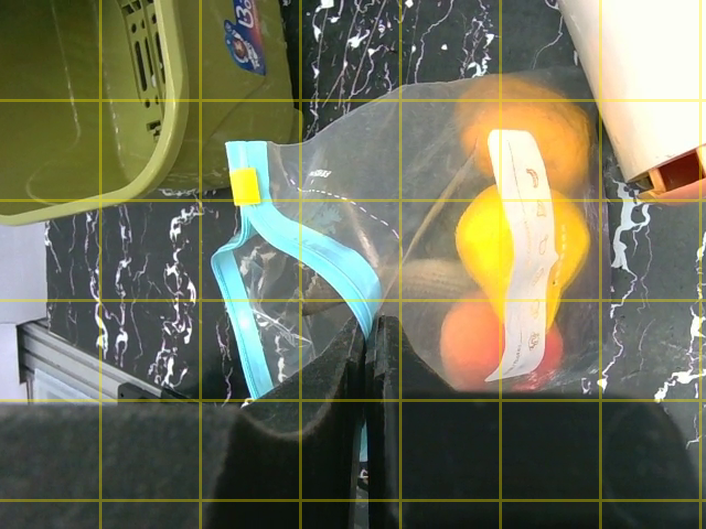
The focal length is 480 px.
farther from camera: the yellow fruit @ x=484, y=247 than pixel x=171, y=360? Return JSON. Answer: {"value": false}
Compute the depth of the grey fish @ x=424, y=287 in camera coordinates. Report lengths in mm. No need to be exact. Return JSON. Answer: {"value_mm": 175}
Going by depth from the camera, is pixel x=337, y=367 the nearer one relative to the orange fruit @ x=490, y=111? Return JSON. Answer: {"value": true}
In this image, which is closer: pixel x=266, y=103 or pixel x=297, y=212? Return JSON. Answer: {"value": "pixel x=297, y=212"}
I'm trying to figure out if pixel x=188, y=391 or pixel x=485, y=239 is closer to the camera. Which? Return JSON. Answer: {"value": "pixel x=485, y=239"}
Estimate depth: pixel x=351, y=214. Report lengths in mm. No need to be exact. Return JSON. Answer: {"value_mm": 184}
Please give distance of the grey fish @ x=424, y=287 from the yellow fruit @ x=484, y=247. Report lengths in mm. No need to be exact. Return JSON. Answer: {"value_mm": 41}
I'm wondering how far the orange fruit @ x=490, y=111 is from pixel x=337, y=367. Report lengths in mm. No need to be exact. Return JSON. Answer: {"value_mm": 174}
